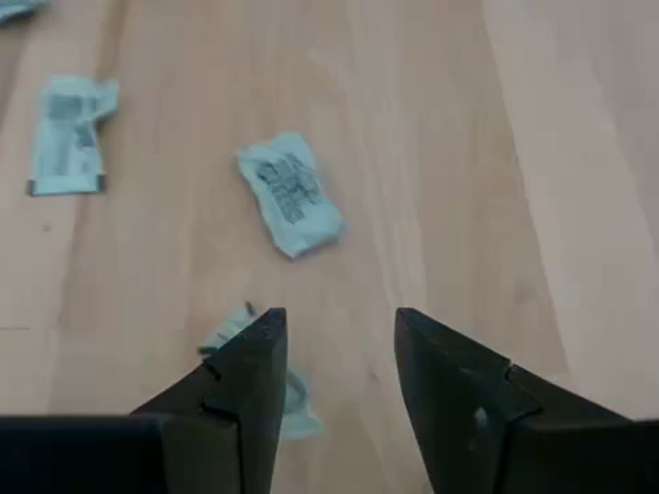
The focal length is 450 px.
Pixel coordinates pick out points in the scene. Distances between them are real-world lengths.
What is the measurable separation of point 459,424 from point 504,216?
0.133 metres

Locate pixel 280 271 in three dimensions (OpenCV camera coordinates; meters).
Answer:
(-0.020, 0.010, 0.175)

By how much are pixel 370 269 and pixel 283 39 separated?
5.06 inches

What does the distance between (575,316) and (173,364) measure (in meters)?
0.152

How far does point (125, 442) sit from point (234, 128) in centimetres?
18.3

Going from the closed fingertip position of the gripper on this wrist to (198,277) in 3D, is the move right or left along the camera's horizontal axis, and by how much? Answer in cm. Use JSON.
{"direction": "left", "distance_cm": 5.4}

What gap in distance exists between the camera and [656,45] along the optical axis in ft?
0.758

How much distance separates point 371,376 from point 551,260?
0.087m

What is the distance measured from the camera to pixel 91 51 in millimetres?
215

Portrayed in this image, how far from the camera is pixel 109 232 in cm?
17.8

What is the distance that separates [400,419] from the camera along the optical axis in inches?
6.16

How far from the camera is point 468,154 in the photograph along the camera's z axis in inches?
7.91

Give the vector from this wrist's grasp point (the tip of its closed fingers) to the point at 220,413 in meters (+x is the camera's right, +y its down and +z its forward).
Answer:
(-0.017, 0.003, -0.052)

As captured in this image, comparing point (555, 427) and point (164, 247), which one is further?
point (164, 247)

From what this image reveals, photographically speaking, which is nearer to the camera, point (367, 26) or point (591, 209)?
point (591, 209)

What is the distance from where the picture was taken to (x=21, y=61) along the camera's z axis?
0.690 feet

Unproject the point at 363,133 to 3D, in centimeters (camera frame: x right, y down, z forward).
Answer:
(1.5, -5.1, 20.3)

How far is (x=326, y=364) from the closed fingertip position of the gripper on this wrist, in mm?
58

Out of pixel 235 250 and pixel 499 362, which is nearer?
pixel 499 362

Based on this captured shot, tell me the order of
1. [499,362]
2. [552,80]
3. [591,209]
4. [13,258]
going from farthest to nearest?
1. [552,80]
2. [591,209]
3. [13,258]
4. [499,362]

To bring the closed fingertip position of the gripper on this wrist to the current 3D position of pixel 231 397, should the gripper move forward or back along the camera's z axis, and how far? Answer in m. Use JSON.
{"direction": "back", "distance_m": 0.048}

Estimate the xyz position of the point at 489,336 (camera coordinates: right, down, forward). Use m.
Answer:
(0.059, 0.033, 0.170)

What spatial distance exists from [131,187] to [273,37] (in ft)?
0.344

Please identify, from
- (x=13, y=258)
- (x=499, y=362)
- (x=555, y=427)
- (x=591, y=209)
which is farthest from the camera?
(x=591, y=209)

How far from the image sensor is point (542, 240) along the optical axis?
0.186 meters

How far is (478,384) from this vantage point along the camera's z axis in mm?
69

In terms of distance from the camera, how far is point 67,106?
0.637ft
